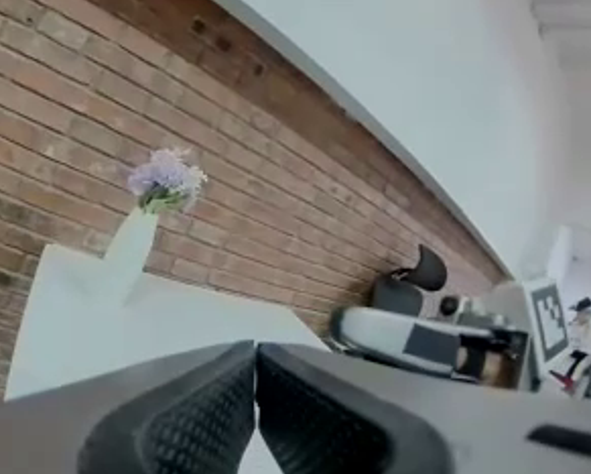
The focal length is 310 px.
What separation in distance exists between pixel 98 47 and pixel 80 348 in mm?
613

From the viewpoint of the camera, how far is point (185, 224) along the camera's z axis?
2.613 feet

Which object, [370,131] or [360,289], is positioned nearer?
[370,131]

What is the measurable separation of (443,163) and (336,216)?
0.501m

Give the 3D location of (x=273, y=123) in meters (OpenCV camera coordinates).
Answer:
(-0.060, -0.325, 0.834)

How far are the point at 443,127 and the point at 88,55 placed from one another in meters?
1.182

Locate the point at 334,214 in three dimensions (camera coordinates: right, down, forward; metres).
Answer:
(0.140, -0.079, 1.107)

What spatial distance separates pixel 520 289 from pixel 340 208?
3.005 ft

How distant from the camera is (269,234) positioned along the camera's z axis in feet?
3.191

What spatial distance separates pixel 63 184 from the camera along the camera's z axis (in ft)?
1.901

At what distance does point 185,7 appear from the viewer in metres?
0.575

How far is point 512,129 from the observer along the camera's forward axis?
4.978ft

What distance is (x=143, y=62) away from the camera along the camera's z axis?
22.73 inches

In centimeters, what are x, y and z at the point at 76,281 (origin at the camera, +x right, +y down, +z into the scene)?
(-45.0, 10.6, 54.7)

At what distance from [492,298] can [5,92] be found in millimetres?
869

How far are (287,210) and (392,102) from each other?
1.562ft

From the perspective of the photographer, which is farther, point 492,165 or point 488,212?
point 488,212

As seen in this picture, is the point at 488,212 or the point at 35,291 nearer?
the point at 35,291

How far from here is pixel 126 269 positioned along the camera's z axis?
1.706 feet

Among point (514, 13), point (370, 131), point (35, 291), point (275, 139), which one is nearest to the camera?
point (35, 291)

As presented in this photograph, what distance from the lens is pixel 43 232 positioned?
589mm

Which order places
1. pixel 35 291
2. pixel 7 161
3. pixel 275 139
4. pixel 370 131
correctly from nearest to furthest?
pixel 35 291, pixel 7 161, pixel 275 139, pixel 370 131

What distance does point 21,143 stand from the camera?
492 mm
